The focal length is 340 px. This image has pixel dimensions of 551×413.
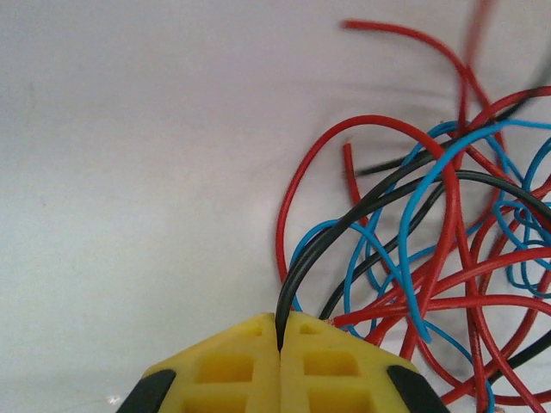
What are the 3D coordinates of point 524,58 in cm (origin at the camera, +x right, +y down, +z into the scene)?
(11.4, -6.7, 15.3)

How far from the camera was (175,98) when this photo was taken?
123 millimetres

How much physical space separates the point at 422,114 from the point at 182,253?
11.2cm

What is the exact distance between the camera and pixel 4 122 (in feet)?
0.366

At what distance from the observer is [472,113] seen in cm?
14.6

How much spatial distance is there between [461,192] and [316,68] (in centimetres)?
8.0

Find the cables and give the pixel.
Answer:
(430,249)

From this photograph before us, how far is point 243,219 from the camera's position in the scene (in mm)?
125

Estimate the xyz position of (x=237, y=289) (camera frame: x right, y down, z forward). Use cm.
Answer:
(-1.4, 3.0, 12.3)

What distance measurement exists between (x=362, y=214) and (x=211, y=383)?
59mm

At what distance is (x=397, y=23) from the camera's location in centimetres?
14.2

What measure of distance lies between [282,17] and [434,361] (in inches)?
5.84

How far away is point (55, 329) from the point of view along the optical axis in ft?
0.365

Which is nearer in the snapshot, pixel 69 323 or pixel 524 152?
pixel 69 323

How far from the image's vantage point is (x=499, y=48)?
15.1 centimetres

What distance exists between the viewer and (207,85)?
0.125m

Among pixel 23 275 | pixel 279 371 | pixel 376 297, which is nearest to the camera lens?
pixel 279 371

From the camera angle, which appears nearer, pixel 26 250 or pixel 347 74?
pixel 26 250
